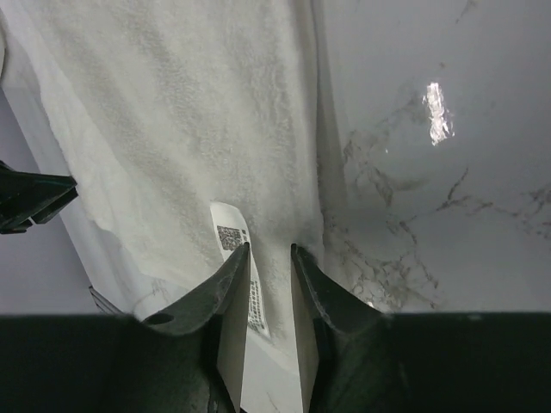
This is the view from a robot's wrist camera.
(1) For alignment with the white towel seen at <194, 89>, is a rightward move of the end effector required?
Solution: No
(2) Forward gap along the gripper's pointing direction between gripper tips and the white towel seen at <194, 89>?
Solution: To be level with the white towel seen at <194, 89>, the gripper must still advance 3 inches.
